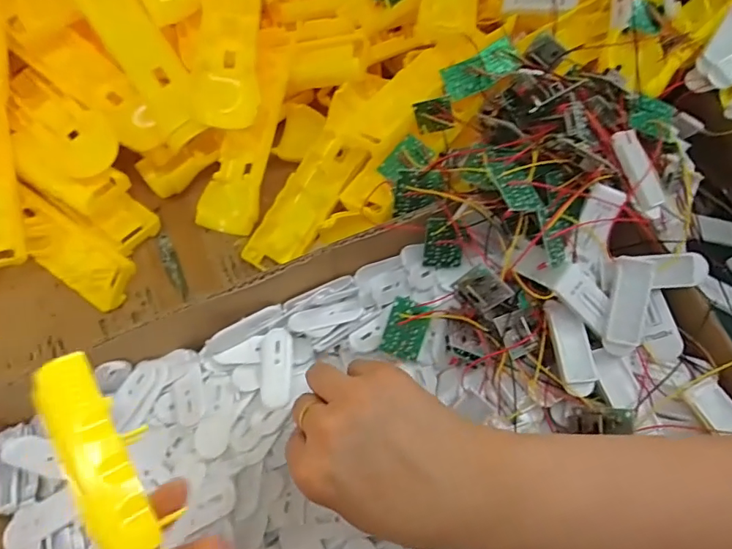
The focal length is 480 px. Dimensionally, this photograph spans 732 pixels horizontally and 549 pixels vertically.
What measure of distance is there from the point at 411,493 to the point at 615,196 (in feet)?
0.693

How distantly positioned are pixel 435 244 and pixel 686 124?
259 millimetres

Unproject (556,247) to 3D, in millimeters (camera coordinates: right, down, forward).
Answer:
(114, -16, 288)

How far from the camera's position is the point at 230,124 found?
36.5cm

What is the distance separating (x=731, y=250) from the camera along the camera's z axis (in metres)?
0.411

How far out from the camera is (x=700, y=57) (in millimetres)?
370

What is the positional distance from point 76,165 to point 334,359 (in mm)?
247

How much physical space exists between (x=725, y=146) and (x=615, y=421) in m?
0.294

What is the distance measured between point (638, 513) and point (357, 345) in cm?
16.8

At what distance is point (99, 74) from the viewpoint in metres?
0.392

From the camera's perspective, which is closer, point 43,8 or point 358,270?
point 358,270

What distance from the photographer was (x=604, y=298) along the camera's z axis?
29.1cm

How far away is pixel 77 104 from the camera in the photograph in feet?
1.264

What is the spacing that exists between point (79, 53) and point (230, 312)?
26.7 centimetres

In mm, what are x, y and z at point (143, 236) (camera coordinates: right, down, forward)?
(-178, -31, 387)

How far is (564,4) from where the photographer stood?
1.257 ft

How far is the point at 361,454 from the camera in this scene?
221 millimetres

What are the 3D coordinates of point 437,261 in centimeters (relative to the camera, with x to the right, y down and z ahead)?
(4.7, -0.8, 31.8)

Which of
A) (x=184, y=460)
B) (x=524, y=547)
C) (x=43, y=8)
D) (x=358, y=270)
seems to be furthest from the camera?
(x=43, y=8)

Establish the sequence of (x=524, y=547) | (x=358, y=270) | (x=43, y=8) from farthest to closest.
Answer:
(x=43, y=8) → (x=358, y=270) → (x=524, y=547)

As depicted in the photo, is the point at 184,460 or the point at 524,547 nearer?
the point at 524,547

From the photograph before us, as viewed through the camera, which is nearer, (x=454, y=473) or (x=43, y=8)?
(x=454, y=473)

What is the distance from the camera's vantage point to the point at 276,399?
0.986ft
